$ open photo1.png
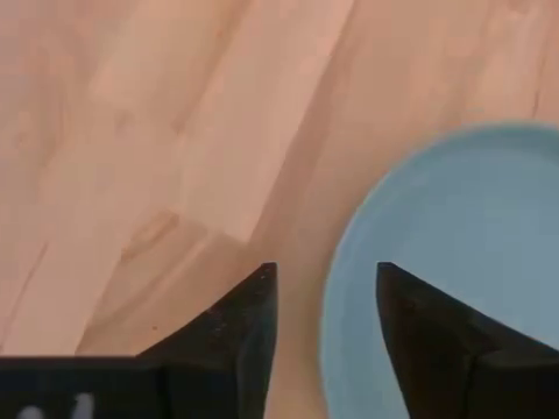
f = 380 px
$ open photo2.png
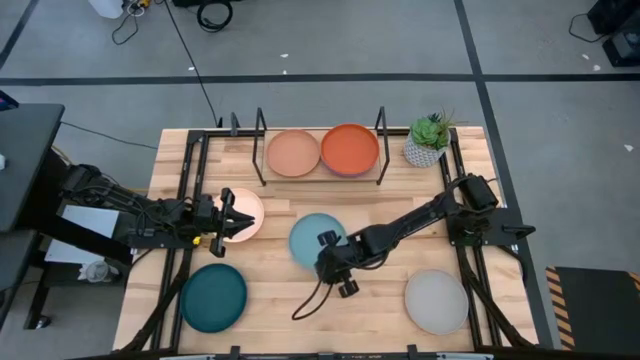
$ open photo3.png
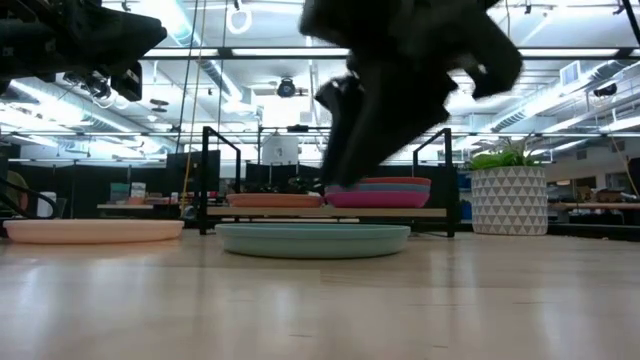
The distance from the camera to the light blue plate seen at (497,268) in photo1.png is 15.7 centimeters.
